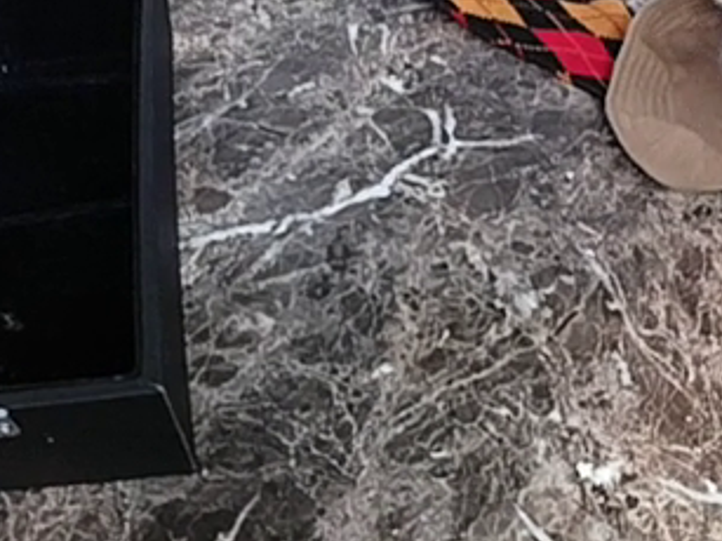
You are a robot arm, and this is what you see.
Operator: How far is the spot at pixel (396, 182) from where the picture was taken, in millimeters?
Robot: Relative to the camera, the spot at pixel (396, 182) sits at a depth of 370 millimeters.
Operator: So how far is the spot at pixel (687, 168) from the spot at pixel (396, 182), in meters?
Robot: As the crow flies, the spot at pixel (687, 168) to the spot at pixel (396, 182) is 0.149 meters.
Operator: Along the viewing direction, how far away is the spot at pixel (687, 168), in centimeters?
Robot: The z-distance from the camera to the spot at pixel (687, 168) is 38.2 centimeters.
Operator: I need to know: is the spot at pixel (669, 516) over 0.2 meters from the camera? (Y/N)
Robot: Y.
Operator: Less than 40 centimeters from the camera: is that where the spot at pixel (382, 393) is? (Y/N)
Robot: Y.
